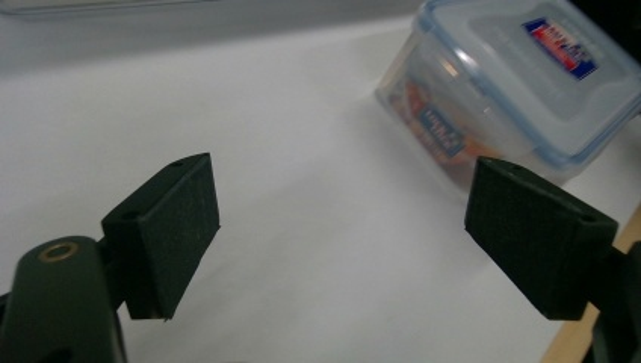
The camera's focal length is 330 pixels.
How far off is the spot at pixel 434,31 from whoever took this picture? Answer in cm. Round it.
18cm
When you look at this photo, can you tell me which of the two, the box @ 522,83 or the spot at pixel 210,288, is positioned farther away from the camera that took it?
the box @ 522,83
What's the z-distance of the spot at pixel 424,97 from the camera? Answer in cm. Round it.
21cm
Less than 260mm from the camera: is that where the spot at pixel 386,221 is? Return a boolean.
true
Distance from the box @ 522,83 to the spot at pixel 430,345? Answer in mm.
149mm
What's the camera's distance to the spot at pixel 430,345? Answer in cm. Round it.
16cm
